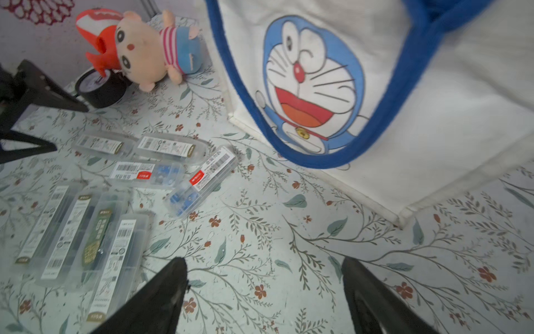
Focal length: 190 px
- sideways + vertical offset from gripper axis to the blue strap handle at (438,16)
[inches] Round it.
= right by 3, then up by 4
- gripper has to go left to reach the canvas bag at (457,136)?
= no
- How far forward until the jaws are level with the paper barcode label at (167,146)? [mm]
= 246
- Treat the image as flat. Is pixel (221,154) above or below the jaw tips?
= above
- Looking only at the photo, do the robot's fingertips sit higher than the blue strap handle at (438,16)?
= no
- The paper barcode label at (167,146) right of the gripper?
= no
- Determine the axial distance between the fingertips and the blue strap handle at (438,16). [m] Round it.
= 0.03
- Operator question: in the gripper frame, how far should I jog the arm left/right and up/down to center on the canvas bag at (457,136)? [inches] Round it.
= right by 5, then up by 2
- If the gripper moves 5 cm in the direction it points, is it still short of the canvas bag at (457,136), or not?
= yes
